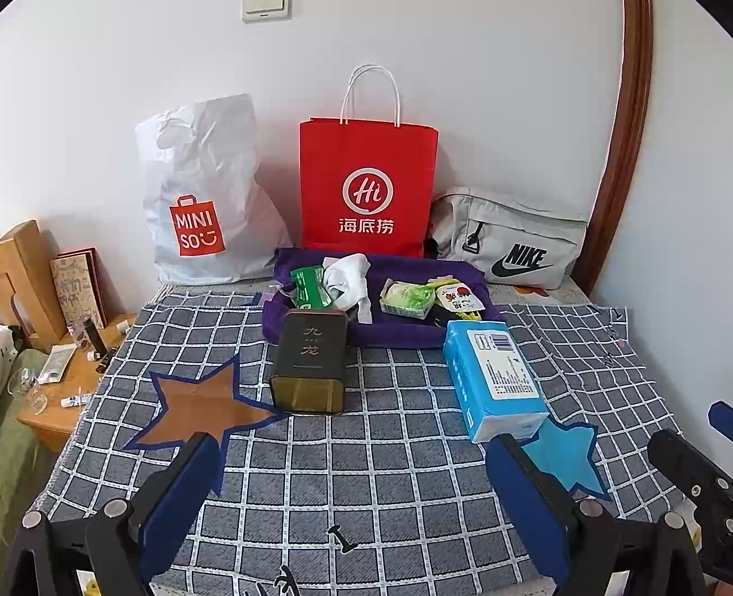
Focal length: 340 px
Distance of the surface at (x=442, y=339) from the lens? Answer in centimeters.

46.5

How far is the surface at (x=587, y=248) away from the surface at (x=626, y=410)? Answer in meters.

0.523

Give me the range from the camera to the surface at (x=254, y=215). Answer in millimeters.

509

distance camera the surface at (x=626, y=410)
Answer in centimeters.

39.4

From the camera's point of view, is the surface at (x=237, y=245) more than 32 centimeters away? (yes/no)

Yes

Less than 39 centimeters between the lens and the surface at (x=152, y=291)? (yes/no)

No

